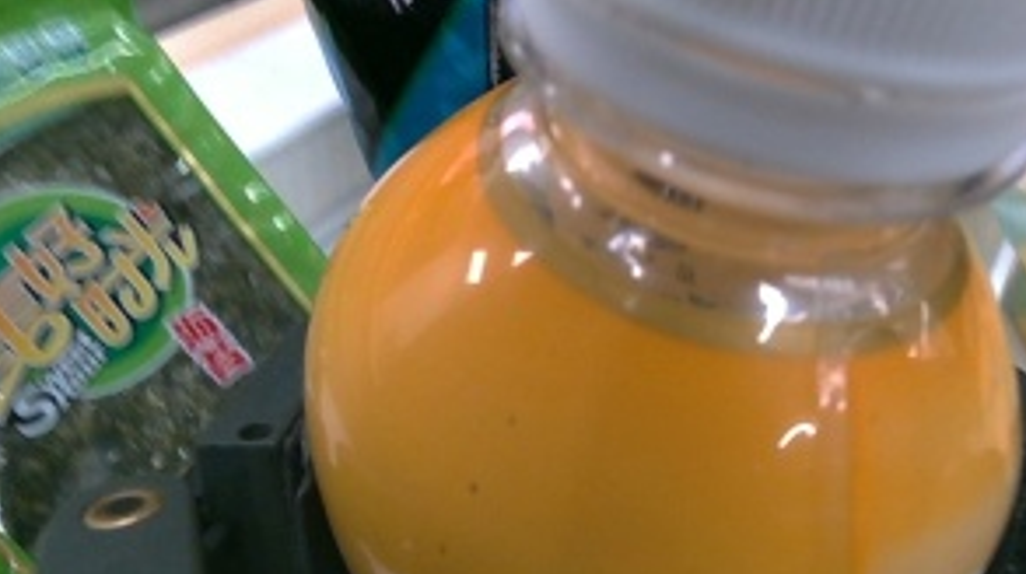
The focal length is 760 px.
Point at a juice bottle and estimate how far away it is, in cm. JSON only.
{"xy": [663, 397], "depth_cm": 5.6}
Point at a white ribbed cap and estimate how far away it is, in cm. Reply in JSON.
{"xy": [838, 26], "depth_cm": 4.6}
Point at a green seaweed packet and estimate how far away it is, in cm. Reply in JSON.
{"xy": [61, 257], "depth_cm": 17.4}
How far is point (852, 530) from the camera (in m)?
0.057
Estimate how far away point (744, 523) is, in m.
0.056
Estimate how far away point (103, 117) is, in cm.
18.6
